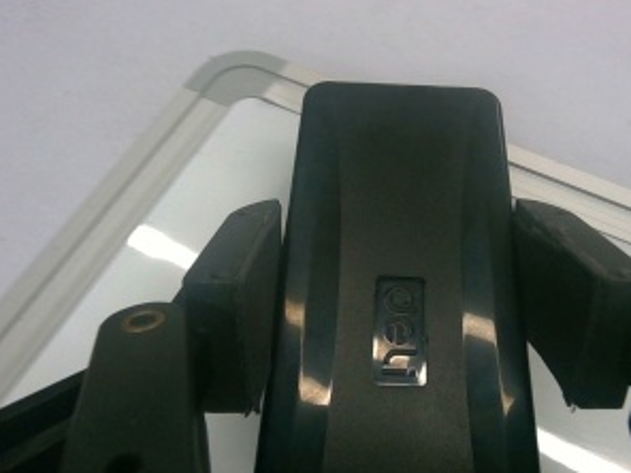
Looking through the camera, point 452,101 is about 10 cm away.
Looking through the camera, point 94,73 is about 18 cm away.
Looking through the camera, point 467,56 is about 17 cm away.
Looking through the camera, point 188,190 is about 14 cm away.
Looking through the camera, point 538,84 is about 16 cm away.
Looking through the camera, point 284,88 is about 15 cm away.
